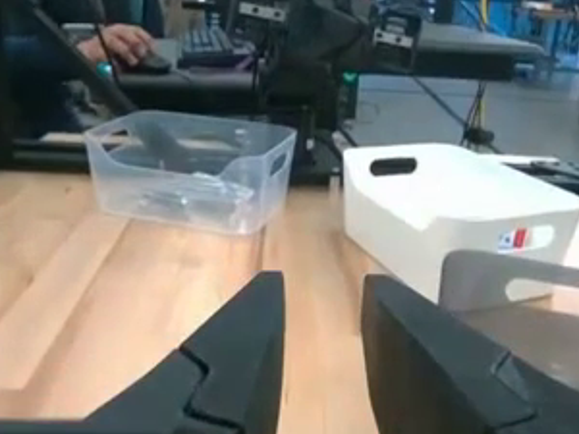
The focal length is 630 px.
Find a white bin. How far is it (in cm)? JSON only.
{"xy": [408, 220], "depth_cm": 50.5}
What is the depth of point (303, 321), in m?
0.46
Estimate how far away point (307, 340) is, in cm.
43.9
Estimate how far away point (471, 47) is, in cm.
108.1
